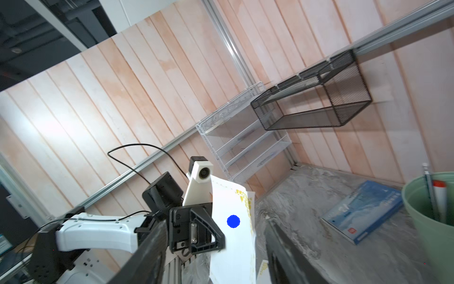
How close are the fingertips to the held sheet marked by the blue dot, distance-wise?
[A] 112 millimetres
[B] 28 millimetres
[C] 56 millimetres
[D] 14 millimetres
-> [A]
